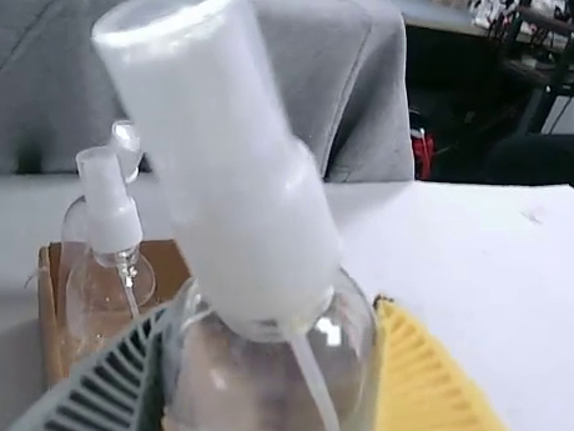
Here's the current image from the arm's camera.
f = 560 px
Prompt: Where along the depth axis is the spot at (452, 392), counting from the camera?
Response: I'd say 9.0 cm.

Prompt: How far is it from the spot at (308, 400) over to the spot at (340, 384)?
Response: Around 0.6 cm.

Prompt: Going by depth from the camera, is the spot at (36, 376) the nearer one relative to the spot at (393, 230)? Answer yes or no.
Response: yes

